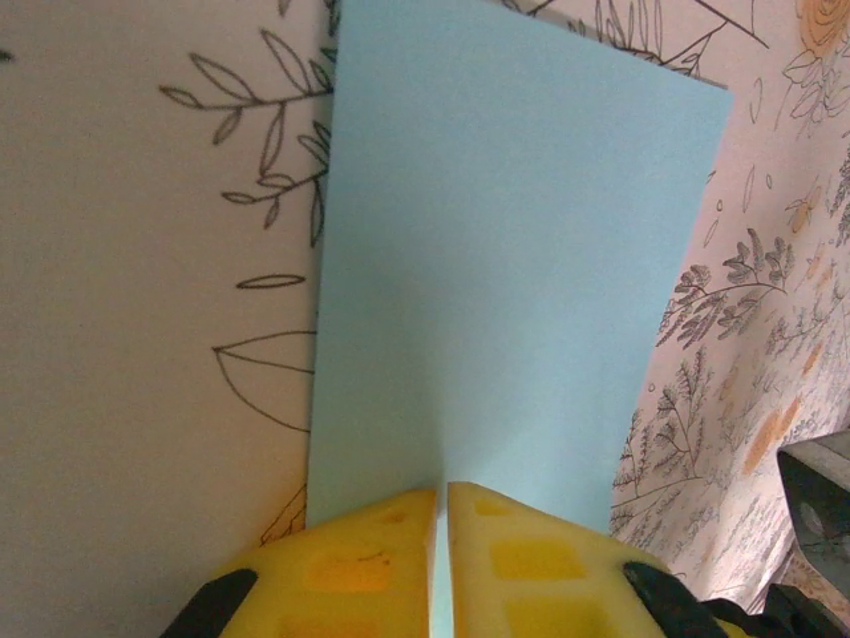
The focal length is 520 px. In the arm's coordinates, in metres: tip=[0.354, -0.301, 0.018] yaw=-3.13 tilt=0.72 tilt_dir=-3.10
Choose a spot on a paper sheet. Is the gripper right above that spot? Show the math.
Paper sheet: at (518, 266)
Spot straight below the gripper: (435, 505)
Offset right in the picture ≈ 0.017 m
Offset up in the picture ≈ 0.043 m
Picture right, in the arm's axes = (cos(yaw), sin(yaw)) = (cos(-3.13), sin(-3.13)) = (-1.000, -0.012)
Picture up, in the arm's axes = (-sin(yaw), cos(yaw)) = (0.012, -1.000)
Move = offset right × picture right + offset up × picture up = 0.017 × (-1.000, -0.012) + 0.043 × (0.012, -1.000) = (-0.016, -0.043) m
New position = tip + move = (0.354, -0.301) + (-0.016, -0.043) = (0.338, -0.344) m
Distance to move = √((-0.016)² + (-0.043)²) = 0.046 m
Lined up (within 0.02 m)? 0.046 ≥ 0.02, so no
